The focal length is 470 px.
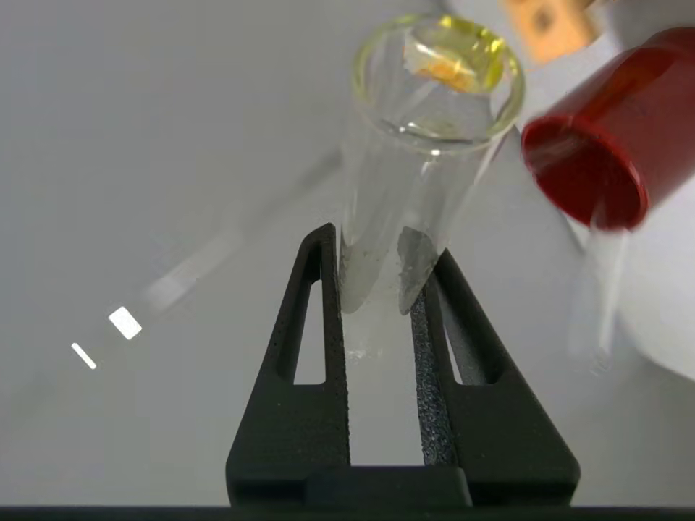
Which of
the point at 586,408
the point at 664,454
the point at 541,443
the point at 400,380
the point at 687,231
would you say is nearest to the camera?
the point at 541,443

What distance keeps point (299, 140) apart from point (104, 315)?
22.7 cm

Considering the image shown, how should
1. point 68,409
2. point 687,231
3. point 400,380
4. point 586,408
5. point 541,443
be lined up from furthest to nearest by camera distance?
point 586,408 → point 400,380 → point 68,409 → point 687,231 → point 541,443

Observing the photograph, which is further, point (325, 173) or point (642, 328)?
point (642, 328)

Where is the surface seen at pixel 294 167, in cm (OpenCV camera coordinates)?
(-4.7, -8.1, 40.7)

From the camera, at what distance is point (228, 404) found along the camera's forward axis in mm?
444

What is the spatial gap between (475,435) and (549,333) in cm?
49.3

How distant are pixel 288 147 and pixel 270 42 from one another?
8.5cm

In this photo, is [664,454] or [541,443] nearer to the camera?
[541,443]

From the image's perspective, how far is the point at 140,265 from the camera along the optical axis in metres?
0.395

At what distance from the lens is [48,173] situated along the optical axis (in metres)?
0.359

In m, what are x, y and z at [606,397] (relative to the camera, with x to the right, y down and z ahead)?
(0.308, 0.163, 0.565)

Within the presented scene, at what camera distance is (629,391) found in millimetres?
573

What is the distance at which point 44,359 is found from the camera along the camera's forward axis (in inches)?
15.51

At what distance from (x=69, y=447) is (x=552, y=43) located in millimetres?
485

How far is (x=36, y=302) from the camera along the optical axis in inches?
14.99

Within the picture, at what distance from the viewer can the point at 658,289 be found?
433mm

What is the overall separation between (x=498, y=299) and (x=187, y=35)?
1.250 ft

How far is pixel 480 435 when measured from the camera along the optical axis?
7.3cm

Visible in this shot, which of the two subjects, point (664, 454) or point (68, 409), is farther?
point (664, 454)

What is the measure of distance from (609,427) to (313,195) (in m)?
0.465

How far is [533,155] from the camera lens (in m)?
0.289

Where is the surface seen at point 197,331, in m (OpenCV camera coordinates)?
(-0.137, 0.065, 0.421)
